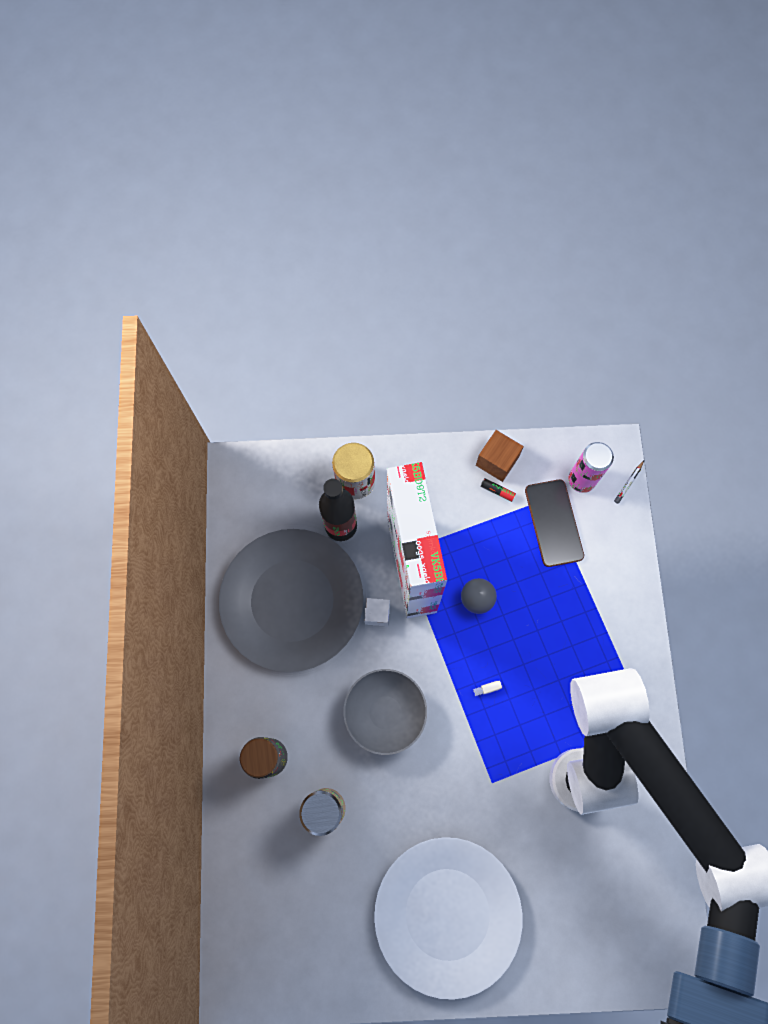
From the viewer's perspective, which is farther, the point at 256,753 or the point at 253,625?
the point at 253,625

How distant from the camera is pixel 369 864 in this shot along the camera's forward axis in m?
1.40

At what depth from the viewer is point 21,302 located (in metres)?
2.50

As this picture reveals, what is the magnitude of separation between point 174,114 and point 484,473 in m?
1.84

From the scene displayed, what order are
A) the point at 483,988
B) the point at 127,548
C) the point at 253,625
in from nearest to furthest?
the point at 127,548 < the point at 483,988 < the point at 253,625

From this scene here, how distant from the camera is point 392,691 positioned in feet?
4.81

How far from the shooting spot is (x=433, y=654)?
4.890ft

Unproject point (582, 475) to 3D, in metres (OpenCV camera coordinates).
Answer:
(0.352, -0.065, 1.493)

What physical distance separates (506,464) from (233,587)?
0.54 meters

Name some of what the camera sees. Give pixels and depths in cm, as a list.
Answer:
- plate (291, 600): 151.5 cm
- bowl (385, 711): 146.0 cm

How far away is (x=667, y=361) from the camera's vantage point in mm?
2433

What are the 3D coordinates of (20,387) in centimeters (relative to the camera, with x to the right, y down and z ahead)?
(-104.8, -35.9, 242.6)

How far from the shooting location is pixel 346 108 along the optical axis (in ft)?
8.81

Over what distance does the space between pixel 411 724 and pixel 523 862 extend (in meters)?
0.29

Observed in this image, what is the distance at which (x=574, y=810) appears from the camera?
54.58 inches

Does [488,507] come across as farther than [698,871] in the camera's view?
Yes

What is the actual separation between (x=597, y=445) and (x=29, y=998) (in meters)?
1.83

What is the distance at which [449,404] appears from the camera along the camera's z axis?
240.1 centimetres
